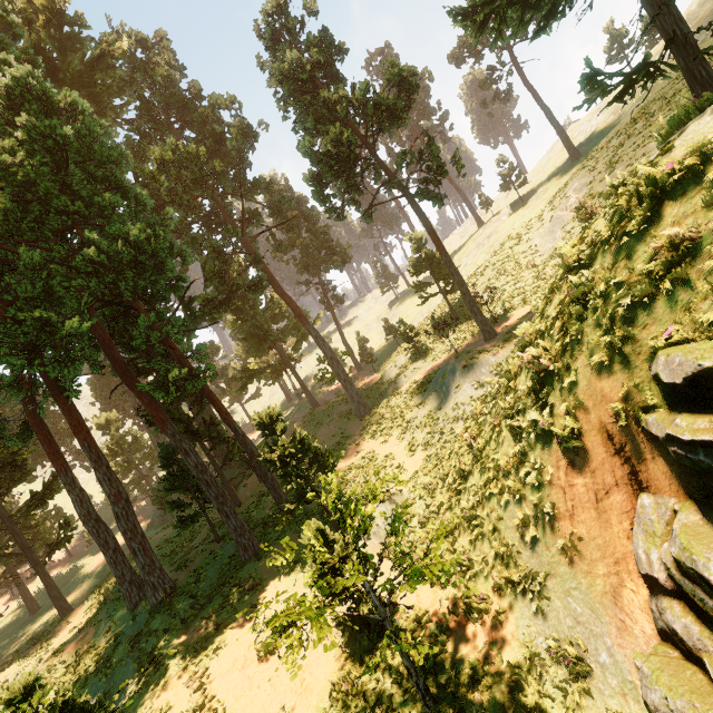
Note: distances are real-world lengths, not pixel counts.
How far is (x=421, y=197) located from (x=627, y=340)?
51.8ft

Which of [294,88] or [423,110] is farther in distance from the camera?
[423,110]

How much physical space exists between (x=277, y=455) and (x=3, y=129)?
18.3 m

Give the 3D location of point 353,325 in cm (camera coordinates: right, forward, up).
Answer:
(-58, 7475, 642)

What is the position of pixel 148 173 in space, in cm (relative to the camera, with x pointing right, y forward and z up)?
(-1310, 2247, 1155)

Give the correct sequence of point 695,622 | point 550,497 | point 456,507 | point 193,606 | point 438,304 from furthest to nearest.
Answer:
point 438,304
point 193,606
point 456,507
point 550,497
point 695,622

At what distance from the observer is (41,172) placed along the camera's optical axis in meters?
14.4

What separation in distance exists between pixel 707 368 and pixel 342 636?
9.93 meters

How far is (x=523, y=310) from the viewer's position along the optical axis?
24.3m

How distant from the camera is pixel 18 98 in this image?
48.0 feet

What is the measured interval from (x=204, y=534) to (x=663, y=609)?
2470 centimetres

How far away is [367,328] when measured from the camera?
66.3 meters

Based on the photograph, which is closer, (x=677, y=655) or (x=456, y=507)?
(x=677, y=655)

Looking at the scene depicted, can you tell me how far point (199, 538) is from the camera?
76.3 ft

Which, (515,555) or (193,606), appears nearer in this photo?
(515,555)

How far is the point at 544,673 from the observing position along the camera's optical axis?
689 centimetres

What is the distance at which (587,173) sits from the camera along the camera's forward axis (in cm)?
2856

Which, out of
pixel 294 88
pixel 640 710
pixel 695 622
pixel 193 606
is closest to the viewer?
pixel 695 622

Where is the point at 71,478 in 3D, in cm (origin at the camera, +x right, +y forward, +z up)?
(-1470, 1841, -630)

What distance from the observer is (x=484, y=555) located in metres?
9.62

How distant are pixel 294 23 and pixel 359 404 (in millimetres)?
25053

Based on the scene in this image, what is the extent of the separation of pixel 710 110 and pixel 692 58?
1191 cm

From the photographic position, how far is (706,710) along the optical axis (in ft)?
13.7
